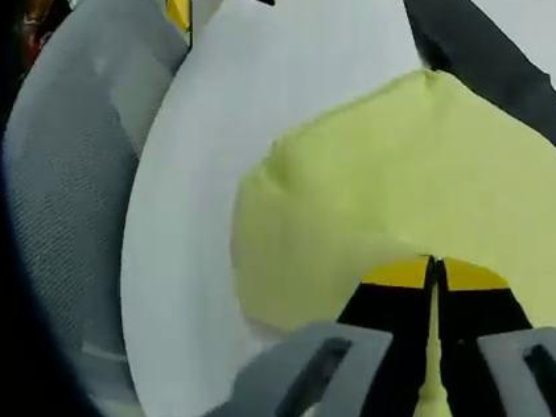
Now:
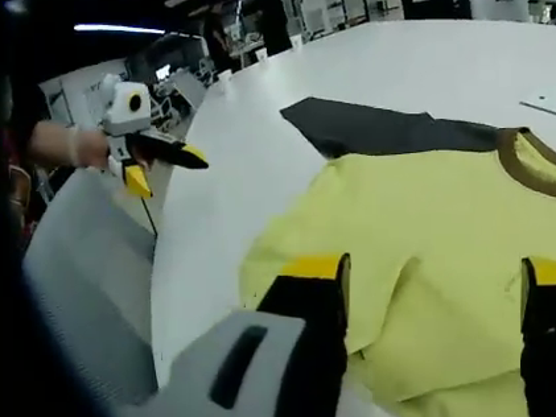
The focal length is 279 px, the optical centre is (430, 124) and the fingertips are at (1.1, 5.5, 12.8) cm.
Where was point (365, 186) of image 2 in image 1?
[449, 123]
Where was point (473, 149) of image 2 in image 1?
out of view
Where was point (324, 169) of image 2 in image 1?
[413, 74]
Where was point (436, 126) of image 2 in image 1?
[552, 100]
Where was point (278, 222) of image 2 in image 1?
[337, 115]
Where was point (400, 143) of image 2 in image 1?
[508, 97]
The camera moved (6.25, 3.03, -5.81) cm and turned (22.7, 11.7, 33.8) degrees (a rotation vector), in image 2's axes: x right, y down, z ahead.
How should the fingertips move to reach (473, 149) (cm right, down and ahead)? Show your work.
In image 1: out of view, so can't triangulate
Depth ≈ 29.8 cm
Right of the camera = (x − centre x) × depth ÷ focal length = (473 − 430) × 29.8 ÷ 279 = 4.6 cm
Down from the camera = (y − centre y) × depth ÷ focal length = (149 − 124) × 29.8 ÷ 279 = 2.7 cm
Offset = (right, down, depth) − fingertips = (4.6, 2.7, 29.8) − (1.1, 5.5, 12.8) = (3.5, -2.8, 17.0) cm
Between the fingers? no
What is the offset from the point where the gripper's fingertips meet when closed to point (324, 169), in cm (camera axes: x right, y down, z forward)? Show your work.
In image 1: (413, 74)
Lens distortion: small
Corrected for the turn = (413, 74) rotated by (-22.7, -11.7, -33.8) degrees = (363, 217)
Disparity in y = 217 − 169 = 48 px
Pixels from centre = 217 − 124 = 93 px
Depth = (focal length × move down − pixels from centre × move ahead) ÷ disparity = (279 × 3.03 − 93 × (-5.81)) ÷ 48 = (845.37 − (-540.33)) ÷ 48 = 1385.7 ÷ 48 = 28.9 cm
Right of the camera ≈ -11.6 cm
Down from the camera ≈ 4.9 cm
Offset = (right, down, depth) − fingertips = (-11.6, 4.9, 28.9) − (1.1, 5.5, 12.8) = (-12.7, -0.6, 16.1) cm
Between the fingers? no
